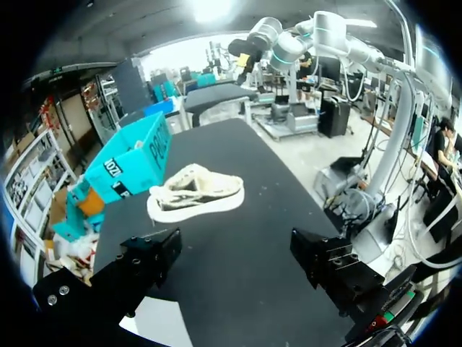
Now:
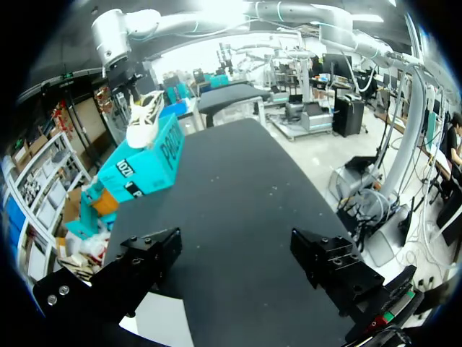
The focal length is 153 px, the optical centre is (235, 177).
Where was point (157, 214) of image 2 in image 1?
[146, 215]
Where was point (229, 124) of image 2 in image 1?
[216, 124]
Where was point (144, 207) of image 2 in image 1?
[132, 207]
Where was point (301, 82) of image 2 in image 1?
[288, 83]
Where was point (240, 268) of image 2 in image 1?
[234, 267]
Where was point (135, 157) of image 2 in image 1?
[123, 156]
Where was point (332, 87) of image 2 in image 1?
[319, 88]
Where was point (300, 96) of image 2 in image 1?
[286, 97]
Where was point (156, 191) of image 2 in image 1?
[144, 192]
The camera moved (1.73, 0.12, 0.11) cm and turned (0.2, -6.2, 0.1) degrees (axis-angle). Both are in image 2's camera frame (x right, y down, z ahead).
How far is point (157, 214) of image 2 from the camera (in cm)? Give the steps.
In image 1: (146, 215)
Lens distortion: too large to triangulate
Estimated depth ≈ 41.3 cm
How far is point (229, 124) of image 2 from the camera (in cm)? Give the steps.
In image 1: (216, 124)
Lens distortion: small
With the camera's turn undone = (216, 124) rotated by (-0.2, 6.2, -0.1) degrees = (233, 125)
Disparity in x = 233 − 229 = 4 px, too small to triangulate
Estimated depth ≈ 80.1 cm
